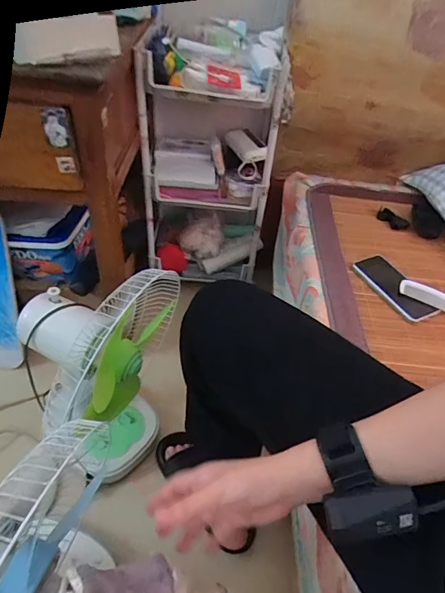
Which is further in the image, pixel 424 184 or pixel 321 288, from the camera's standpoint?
pixel 424 184

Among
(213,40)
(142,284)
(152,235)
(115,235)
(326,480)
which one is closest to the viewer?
(326,480)

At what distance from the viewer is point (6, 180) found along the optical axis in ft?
2.151

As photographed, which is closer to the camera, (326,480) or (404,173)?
(326,480)

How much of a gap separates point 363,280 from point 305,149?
0.416 m

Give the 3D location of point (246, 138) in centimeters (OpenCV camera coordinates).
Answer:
(5.8, -37.9, 96.0)

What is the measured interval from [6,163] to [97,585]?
599mm

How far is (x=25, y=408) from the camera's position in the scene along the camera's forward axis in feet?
2.831

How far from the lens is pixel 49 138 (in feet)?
1.950

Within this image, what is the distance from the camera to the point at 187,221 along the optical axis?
1089mm

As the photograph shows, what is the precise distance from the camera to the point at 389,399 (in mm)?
478

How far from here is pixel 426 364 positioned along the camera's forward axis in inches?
24.58

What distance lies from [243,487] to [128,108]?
720 mm

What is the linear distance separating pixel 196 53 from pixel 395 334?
0.655 metres

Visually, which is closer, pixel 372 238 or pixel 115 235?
pixel 115 235

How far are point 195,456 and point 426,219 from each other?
73.7cm

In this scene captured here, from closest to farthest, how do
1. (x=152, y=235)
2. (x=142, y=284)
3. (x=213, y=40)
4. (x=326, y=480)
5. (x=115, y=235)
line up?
(x=326, y=480) → (x=142, y=284) → (x=115, y=235) → (x=213, y=40) → (x=152, y=235)

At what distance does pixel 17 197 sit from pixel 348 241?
0.640 meters

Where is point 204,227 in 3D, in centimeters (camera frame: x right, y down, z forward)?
(-4.8, -18.3, 106.7)

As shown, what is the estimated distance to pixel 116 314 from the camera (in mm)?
695

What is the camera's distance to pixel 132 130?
0.814 metres

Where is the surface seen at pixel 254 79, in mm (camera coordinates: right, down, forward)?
(61, -413, 763)

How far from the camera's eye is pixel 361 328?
0.672 meters
